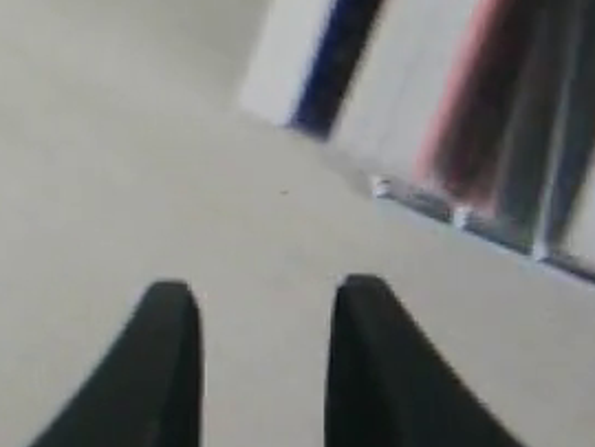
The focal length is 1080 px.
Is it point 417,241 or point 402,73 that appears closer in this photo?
point 402,73

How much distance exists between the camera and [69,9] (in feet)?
1.44

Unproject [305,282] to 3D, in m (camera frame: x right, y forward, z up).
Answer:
(0.003, 0.403, -0.021)

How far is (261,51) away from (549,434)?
0.722ft

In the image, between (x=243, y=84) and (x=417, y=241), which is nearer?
(x=243, y=84)

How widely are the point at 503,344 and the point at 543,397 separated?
0.068ft

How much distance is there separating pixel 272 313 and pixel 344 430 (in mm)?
293

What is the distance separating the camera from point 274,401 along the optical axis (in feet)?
1.32

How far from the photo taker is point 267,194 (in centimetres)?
40.9

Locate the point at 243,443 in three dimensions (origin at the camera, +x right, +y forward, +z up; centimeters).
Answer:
(-2.0, 40.5, -7.8)

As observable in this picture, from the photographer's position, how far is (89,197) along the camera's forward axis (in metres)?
0.43

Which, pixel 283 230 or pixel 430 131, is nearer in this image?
pixel 430 131

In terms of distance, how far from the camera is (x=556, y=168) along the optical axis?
35.0 cm

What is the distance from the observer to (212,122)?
41.7 cm

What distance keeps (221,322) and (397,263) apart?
0.229 feet

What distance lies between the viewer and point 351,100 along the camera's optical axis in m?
0.20

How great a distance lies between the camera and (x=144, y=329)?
0.10m

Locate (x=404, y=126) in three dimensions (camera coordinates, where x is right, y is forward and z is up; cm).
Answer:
(1.9, 19.5, 1.7)

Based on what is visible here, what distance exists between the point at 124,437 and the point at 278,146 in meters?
0.33

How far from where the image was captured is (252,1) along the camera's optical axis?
416mm

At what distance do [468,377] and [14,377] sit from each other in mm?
174
